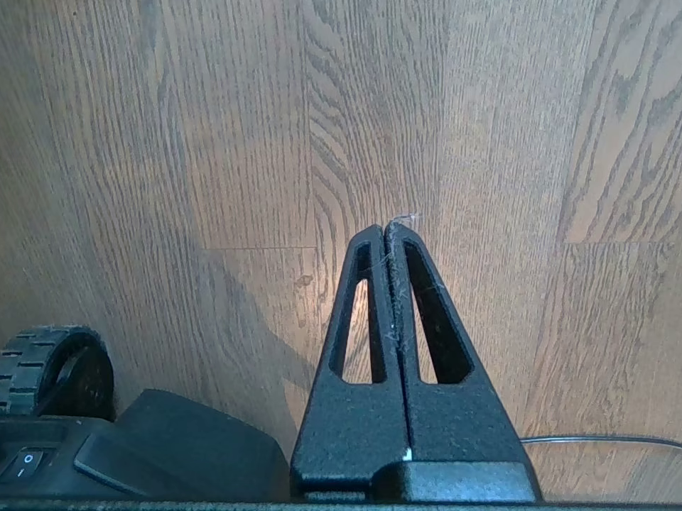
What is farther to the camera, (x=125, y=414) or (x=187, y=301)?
(x=187, y=301)

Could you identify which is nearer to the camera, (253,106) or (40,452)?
(40,452)

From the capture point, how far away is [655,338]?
1.668 ft

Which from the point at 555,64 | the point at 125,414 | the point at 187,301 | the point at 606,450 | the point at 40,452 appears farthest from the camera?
the point at 606,450

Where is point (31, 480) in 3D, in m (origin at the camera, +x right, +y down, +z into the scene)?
(-0.215, 0.157, 0.319)

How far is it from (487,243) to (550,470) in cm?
34.3

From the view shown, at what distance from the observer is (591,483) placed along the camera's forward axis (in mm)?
600

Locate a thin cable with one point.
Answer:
(658,441)

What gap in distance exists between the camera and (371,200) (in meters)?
0.46

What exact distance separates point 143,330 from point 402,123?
14.67 inches

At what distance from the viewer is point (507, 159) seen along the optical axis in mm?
435

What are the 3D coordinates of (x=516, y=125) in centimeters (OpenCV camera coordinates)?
(16.3, -12.0, 42.3)

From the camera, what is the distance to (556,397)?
54.2 cm

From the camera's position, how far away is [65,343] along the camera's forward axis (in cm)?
47.1

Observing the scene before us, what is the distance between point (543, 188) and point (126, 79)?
0.41 meters

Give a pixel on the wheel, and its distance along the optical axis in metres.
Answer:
(44, 368), 0.436 metres

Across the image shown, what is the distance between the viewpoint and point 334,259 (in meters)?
0.49

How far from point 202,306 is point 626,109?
0.47m

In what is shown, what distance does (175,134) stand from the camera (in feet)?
1.45
